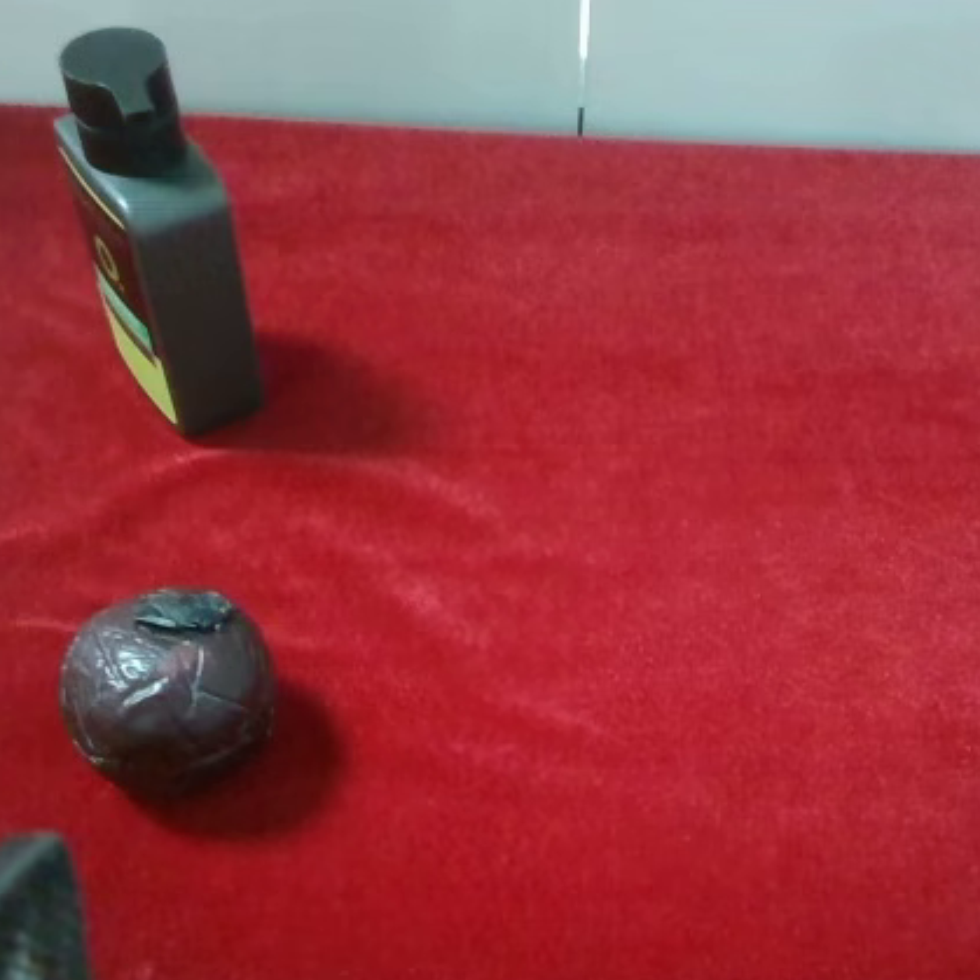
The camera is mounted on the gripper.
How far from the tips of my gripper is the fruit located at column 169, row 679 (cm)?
28.9
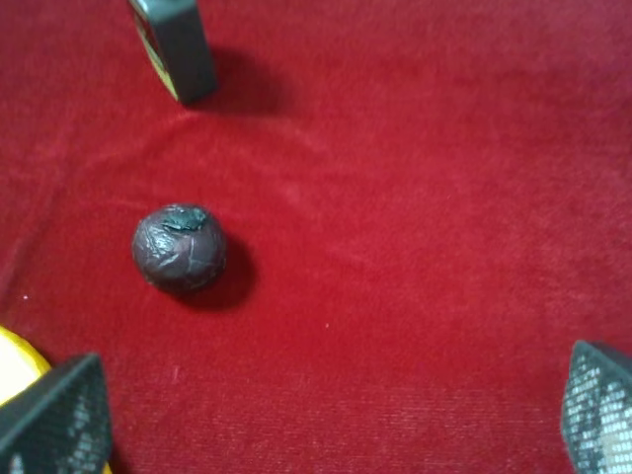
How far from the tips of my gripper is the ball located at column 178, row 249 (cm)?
25.8
